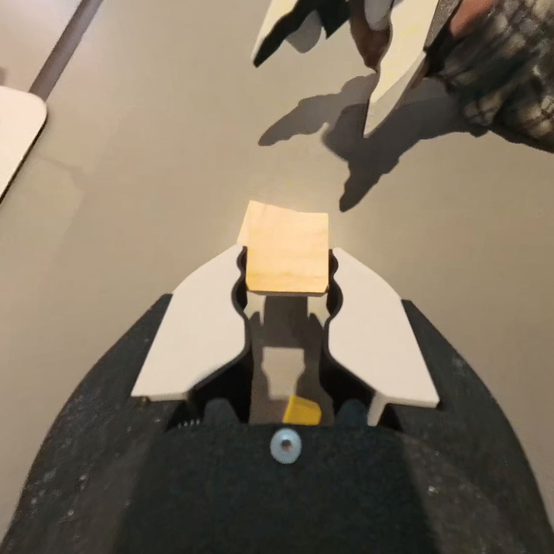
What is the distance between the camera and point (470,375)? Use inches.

2.6 inches.

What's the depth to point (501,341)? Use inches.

9.2 inches.

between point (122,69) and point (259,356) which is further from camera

Point (122,69).

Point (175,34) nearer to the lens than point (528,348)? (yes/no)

No.

